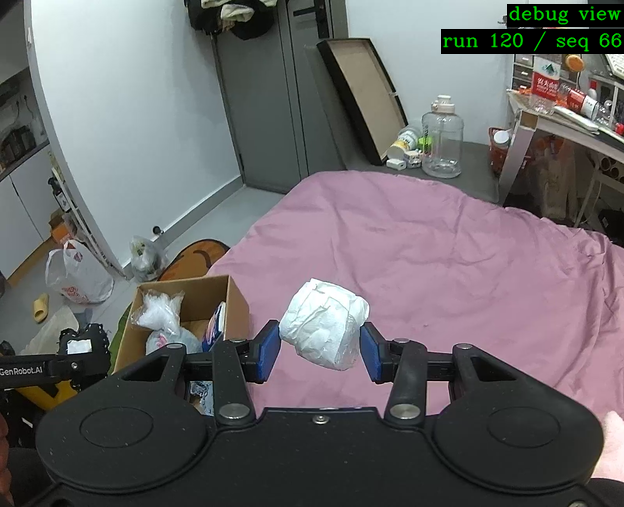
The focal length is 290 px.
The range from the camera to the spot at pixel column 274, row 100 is 1.259 meters.
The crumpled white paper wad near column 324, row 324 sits 0.130 meters from the camera.
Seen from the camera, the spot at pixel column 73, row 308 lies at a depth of 1.064 meters.
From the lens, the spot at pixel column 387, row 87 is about 0.936 meters away.
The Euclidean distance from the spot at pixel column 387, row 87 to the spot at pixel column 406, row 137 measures 0.261 meters.
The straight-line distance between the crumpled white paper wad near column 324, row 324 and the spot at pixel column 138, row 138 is 1.361 meters.
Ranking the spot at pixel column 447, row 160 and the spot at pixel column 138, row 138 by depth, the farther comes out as the spot at pixel column 138, row 138.
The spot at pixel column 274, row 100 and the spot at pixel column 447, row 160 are 0.935 meters apart.
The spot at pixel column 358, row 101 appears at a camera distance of 0.750 meters.
